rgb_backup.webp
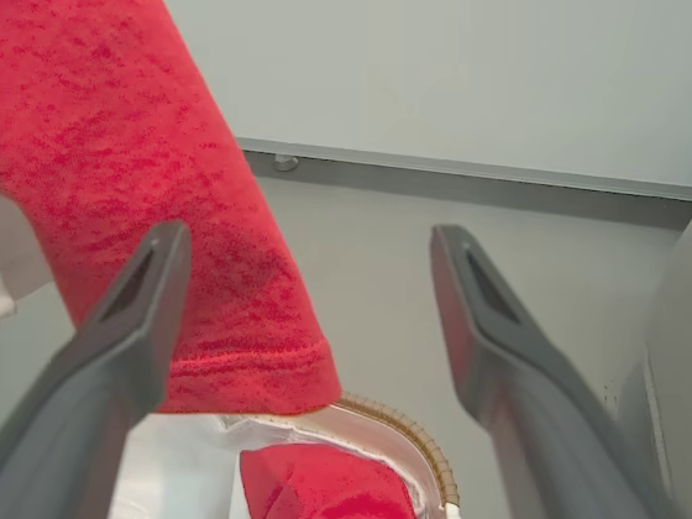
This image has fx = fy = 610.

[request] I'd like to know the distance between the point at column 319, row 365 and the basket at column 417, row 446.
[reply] Roughly 27.9 centimetres.
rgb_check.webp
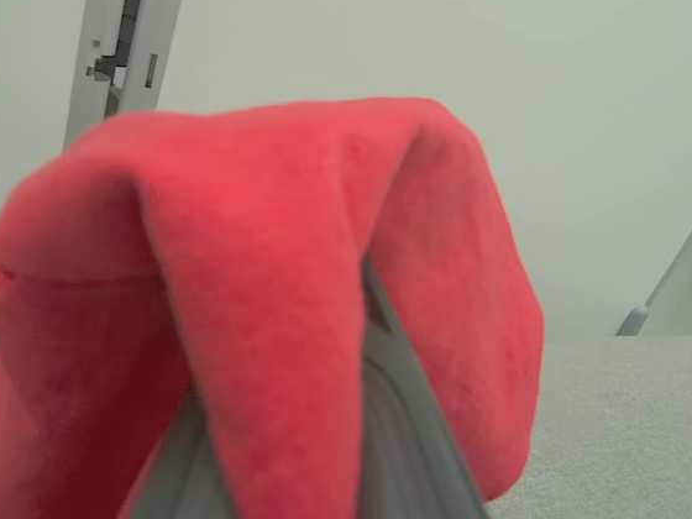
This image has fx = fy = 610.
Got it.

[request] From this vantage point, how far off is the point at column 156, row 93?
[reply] The depth is 58.8 centimetres.
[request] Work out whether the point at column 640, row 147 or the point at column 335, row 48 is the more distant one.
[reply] The point at column 640, row 147 lies farther out.
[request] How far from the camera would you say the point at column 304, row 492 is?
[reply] Depth: 6.5 centimetres.
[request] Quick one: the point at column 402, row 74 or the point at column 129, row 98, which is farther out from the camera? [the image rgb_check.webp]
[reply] The farther one is the point at column 402, row 74.
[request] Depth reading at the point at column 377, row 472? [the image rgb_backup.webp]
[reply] Maybe 41.9 centimetres.
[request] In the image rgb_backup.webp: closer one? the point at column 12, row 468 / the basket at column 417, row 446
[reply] That would be the point at column 12, row 468.
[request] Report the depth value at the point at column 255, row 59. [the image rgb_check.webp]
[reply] Close to 60.9 centimetres.
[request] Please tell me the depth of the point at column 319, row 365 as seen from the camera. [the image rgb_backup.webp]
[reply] Its depth is about 16.3 centimetres.
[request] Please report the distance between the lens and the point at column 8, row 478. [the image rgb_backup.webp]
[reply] That's 6.3 centimetres.
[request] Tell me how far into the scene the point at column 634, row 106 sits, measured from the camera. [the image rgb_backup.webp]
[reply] The depth is 66.2 centimetres.
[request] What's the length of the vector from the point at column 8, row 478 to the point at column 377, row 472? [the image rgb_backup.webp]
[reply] Around 37.8 centimetres, point to point.
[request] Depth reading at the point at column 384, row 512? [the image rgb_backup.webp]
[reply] Maybe 39.8 centimetres.
